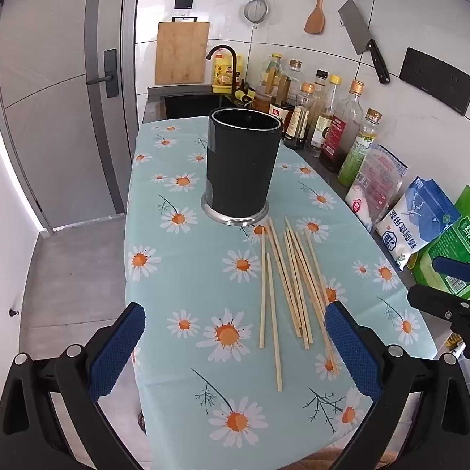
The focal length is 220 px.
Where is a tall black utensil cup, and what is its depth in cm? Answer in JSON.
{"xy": [243, 137], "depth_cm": 25.7}
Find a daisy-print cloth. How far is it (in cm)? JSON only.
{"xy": [214, 410], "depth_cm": 18.6}
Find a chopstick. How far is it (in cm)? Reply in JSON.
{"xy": [273, 307], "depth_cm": 27.4}
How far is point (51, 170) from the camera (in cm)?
99.6
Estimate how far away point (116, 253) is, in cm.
132.2
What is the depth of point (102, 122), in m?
0.94
